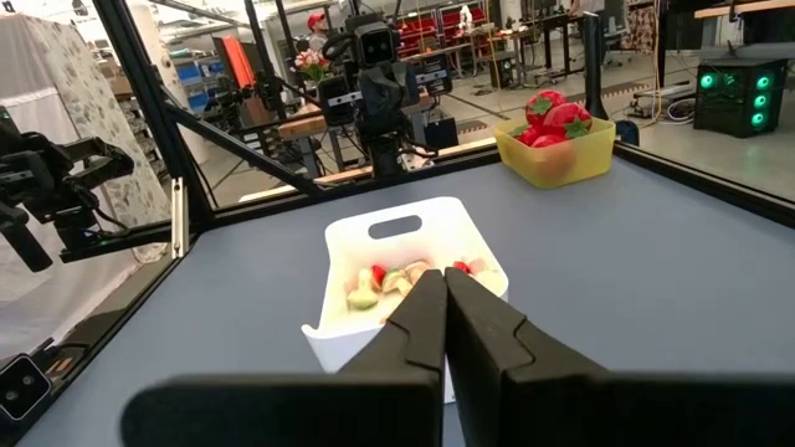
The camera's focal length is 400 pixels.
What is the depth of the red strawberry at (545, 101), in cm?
61.0
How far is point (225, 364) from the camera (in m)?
0.363
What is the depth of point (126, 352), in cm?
41.0
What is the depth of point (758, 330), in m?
0.280
